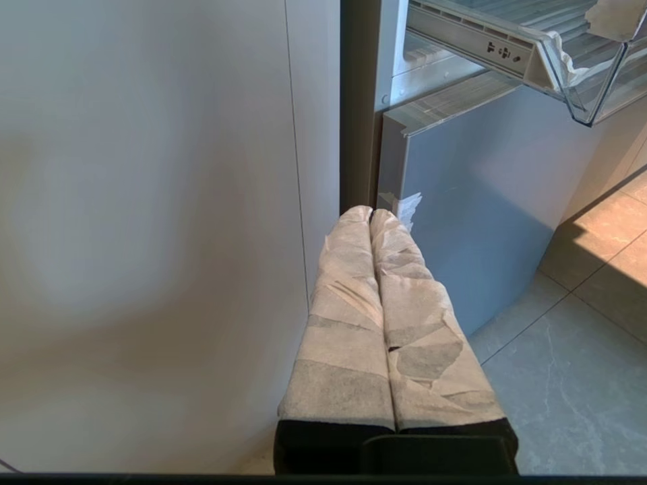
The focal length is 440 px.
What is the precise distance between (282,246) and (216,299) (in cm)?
11.7

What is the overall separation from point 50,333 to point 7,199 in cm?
17.3

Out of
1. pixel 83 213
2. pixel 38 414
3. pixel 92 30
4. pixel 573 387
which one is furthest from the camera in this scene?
pixel 573 387

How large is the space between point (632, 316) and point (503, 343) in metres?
0.41

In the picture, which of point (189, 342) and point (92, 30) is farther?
point (189, 342)

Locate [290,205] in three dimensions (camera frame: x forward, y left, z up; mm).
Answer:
(591, 46, 49)

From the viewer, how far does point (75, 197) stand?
1.345ft

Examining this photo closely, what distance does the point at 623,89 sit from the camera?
46.0cm

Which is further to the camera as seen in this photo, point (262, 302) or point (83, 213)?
point (262, 302)

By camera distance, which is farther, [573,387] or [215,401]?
[573,387]

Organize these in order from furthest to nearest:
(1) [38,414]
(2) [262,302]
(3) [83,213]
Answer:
(2) [262,302] > (1) [38,414] > (3) [83,213]

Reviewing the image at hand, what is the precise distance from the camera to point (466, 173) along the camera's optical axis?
2.139ft

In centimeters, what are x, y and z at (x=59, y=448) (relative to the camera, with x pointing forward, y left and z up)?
(60.0, 35.7, -27.9)

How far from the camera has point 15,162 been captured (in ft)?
1.19

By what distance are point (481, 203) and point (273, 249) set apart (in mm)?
359

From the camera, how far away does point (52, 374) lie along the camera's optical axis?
518 millimetres

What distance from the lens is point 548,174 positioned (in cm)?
85.2

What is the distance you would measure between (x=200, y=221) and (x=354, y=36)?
0.28 meters

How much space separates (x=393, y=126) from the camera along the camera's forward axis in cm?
54.5

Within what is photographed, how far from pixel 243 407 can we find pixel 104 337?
0.39 meters

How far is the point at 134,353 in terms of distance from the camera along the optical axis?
577mm

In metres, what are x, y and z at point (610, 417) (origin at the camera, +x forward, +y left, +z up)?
(1.061, -0.692, -0.424)

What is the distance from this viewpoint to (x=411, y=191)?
59.1 centimetres
